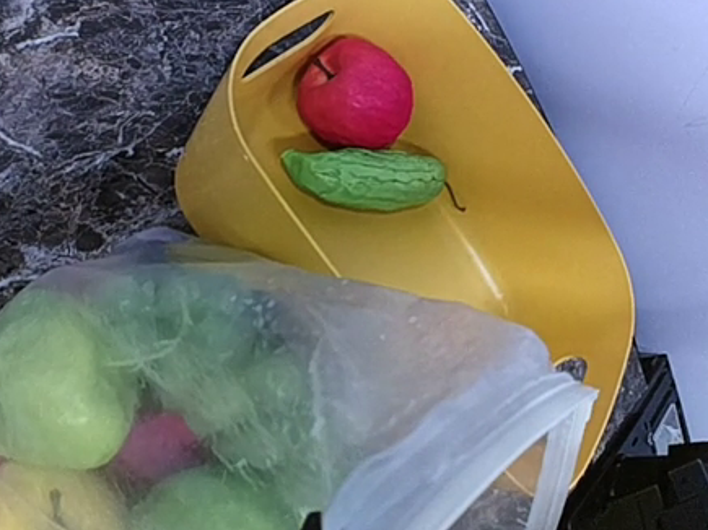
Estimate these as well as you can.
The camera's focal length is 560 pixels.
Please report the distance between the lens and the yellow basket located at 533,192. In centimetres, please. 39.8
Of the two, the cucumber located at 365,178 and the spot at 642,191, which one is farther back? spot at 642,191
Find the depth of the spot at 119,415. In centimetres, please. 18.7
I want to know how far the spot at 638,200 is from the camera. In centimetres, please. 61.6
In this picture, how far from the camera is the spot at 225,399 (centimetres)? 19.2
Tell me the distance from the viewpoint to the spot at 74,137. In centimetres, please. 29.0
